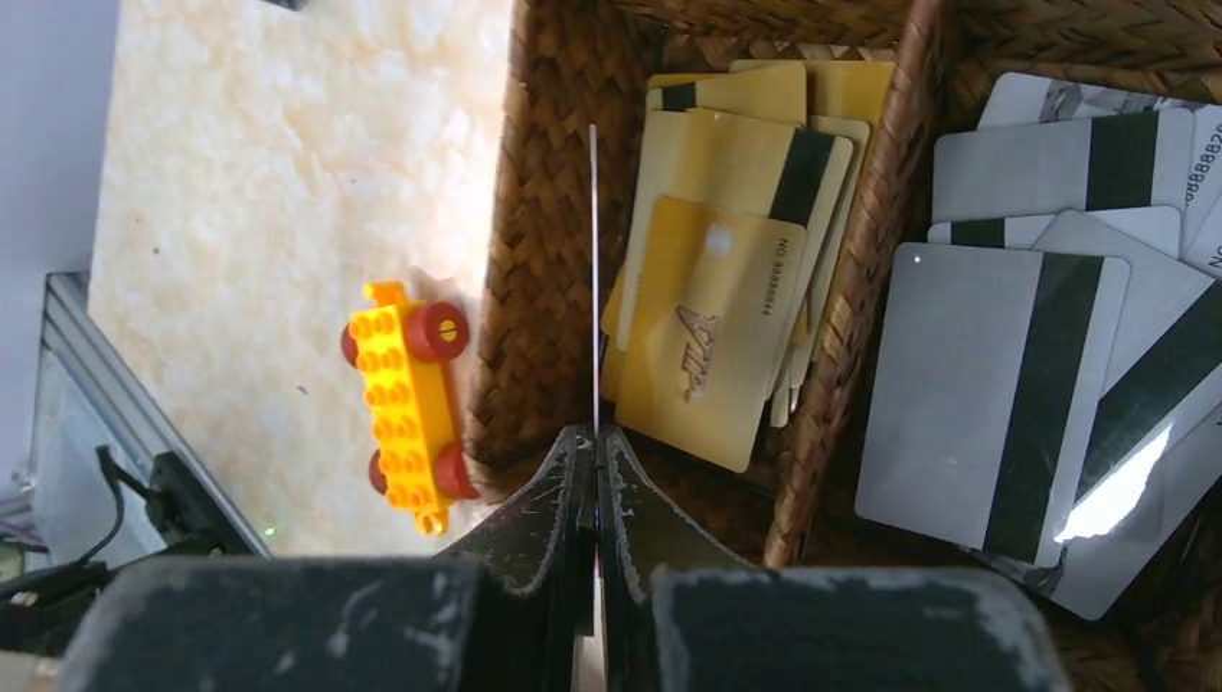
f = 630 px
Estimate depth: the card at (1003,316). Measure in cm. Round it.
17
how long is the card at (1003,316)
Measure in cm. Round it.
8
